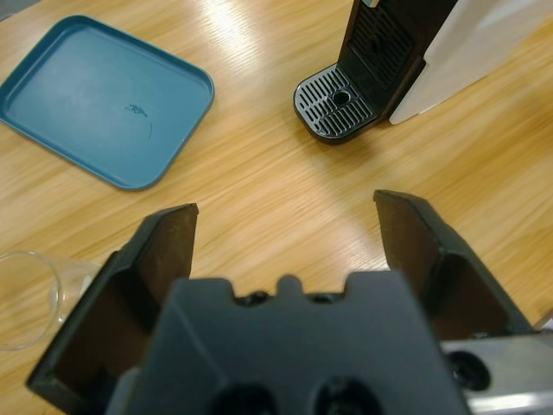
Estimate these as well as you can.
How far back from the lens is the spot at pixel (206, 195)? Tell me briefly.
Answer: Approximately 11.3 in.
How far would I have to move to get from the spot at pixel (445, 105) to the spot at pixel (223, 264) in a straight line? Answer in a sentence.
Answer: It comes to 13.1 in.
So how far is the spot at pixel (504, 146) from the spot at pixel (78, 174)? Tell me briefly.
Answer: Around 19.9 in, point to point.
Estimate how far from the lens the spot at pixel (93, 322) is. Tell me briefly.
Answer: Around 2.5 in.
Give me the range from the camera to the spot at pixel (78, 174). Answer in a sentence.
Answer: I'd estimate 11.3 in.
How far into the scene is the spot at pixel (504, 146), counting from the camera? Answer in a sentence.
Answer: The camera is 12.2 in from the spot at pixel (504, 146).
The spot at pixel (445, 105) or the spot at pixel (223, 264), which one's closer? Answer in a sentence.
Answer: The spot at pixel (223, 264) is closer.
